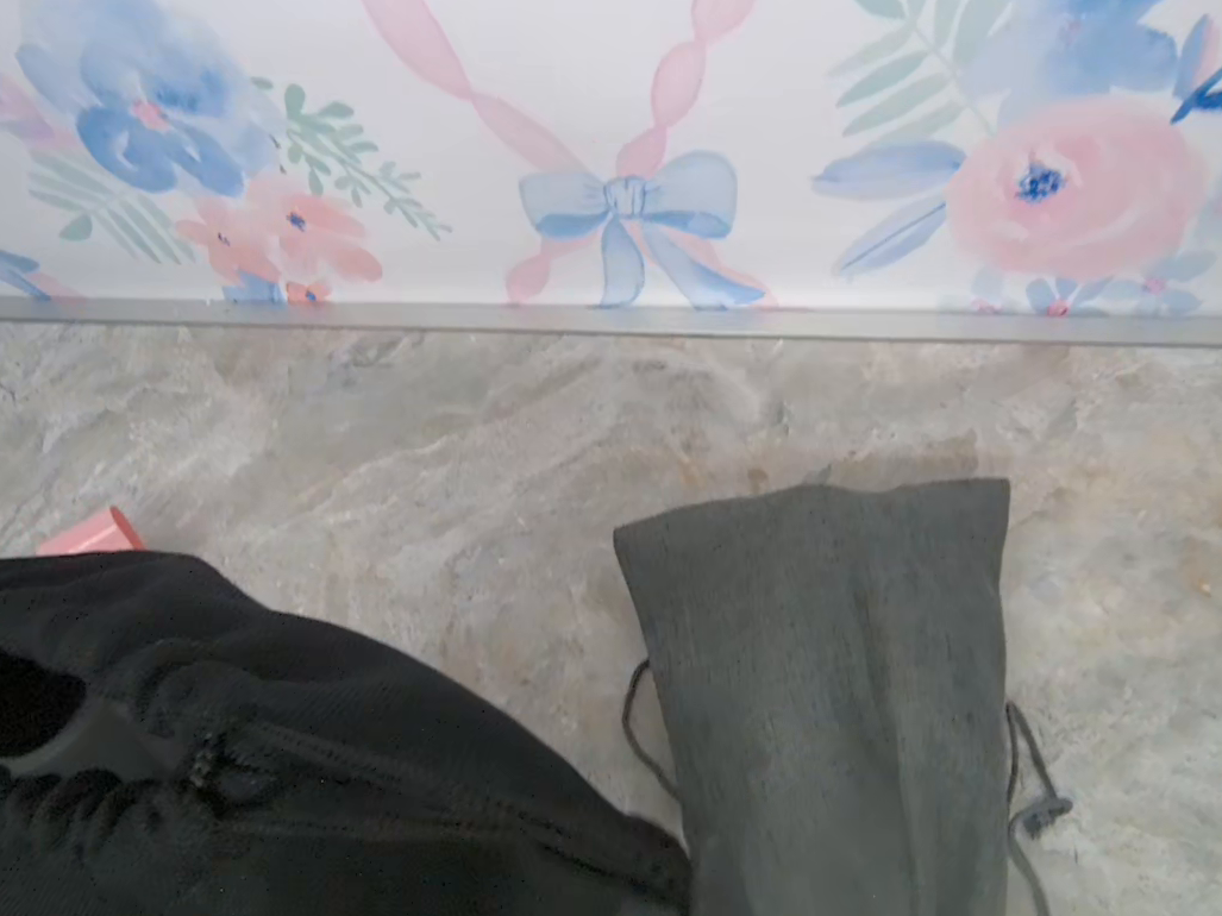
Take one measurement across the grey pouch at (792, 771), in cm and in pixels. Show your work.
Physical span ≈ 14.8 cm
Edges: (674, 775), (1010, 765)
Span in the image = √((1010 − 674)² + (775 − 765)²) = 336 px
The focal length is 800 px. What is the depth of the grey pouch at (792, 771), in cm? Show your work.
Distance from the camera = focal length × physical span / span in the image = 800 × 14.8 / 336 = 35.2 cm
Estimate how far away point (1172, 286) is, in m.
0.487
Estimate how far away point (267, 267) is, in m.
0.552
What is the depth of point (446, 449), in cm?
53.4
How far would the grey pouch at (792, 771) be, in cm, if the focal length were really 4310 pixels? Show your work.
Distance from the camera = focal length × physical span / span in the image = 4310 × 14.8 / 336 = 189.8 cm
